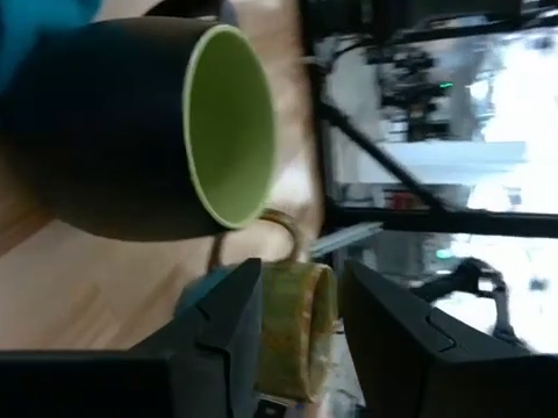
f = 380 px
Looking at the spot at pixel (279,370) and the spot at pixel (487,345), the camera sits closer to the spot at pixel (487,345).
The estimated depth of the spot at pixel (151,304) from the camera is 283 mm.
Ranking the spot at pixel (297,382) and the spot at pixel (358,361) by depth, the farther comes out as the spot at pixel (297,382).
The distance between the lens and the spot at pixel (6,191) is 173 mm.
